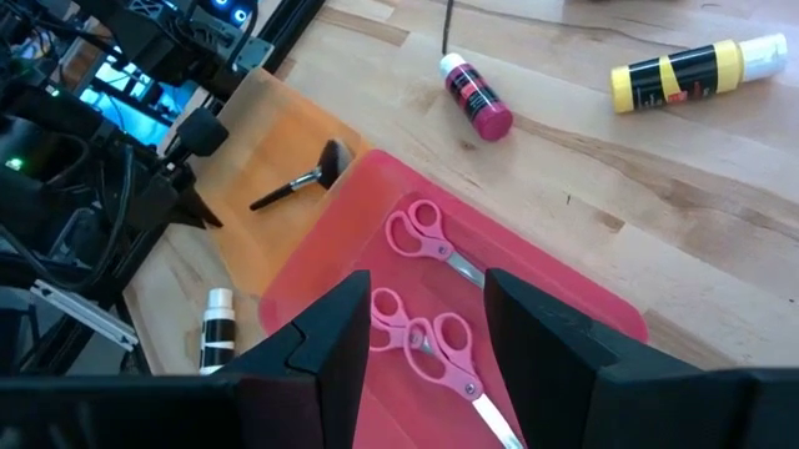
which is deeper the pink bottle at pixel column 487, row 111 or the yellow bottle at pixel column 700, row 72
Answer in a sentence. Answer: The pink bottle is more distant.
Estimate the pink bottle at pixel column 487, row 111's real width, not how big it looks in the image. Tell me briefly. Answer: 29 millimetres, roughly.
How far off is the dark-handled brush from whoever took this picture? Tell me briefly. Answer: Estimated at 458 millimetres.
